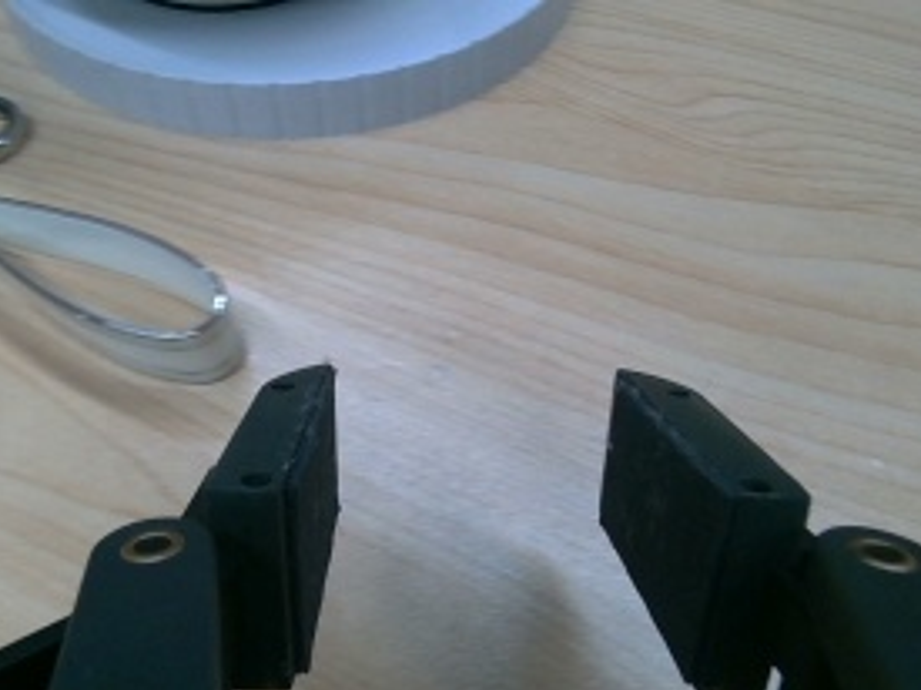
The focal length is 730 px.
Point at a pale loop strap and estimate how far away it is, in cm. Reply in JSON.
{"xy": [192, 356], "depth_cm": 13.3}
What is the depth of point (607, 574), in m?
0.123
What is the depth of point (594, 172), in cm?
17.3
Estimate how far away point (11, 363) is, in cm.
14.2
